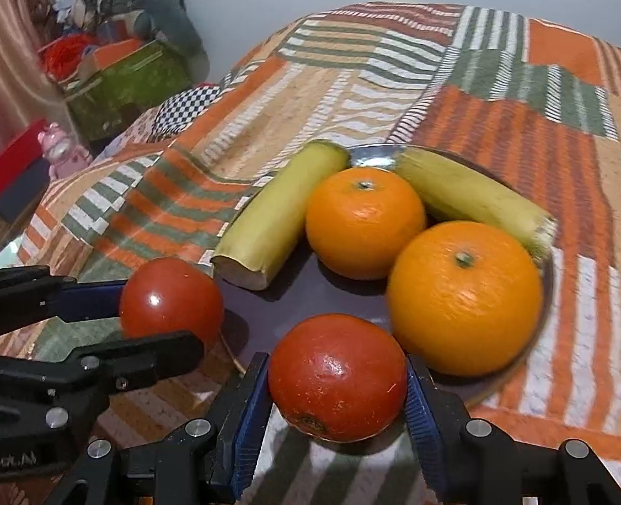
Between the spot at (235, 351) and the spot at (540, 391), the more distant from the lens is the spot at (235, 351).
Between the spot at (553, 379) and the spot at (139, 136), the more distant from the lens is the spot at (139, 136).
Between the spot at (165, 265) and the spot at (434, 389), the more distant from the lens is the spot at (165, 265).
The real-world distance between the spot at (540, 391) and the spot at (139, 136) is approximately 1.008 m.
Relative to the camera, the spot at (130, 388) sits at a depth of 0.099 m.
Between the spot at (235, 351) and the spot at (130, 388), the distance is 0.069 m.
